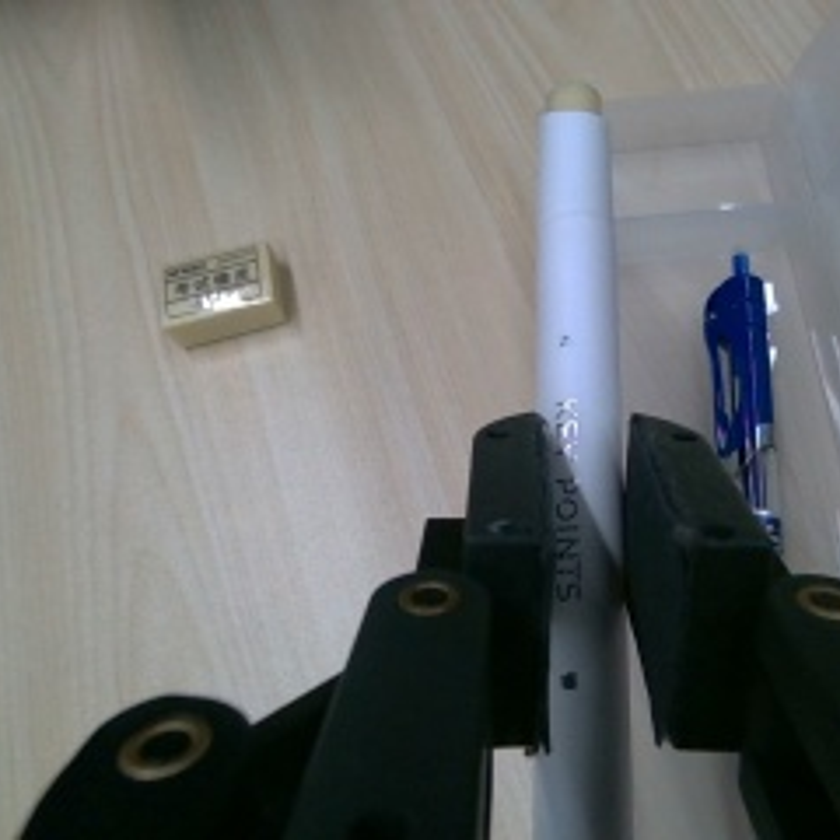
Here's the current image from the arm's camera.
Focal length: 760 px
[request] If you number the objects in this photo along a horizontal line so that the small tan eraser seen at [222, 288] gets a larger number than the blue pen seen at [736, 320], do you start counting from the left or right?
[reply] right
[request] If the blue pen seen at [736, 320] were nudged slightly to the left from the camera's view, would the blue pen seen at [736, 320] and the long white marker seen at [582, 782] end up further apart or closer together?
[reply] closer together
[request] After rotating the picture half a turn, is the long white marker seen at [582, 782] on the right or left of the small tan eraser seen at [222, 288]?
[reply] left
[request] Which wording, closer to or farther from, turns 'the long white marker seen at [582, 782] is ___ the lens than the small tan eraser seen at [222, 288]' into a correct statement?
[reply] closer to
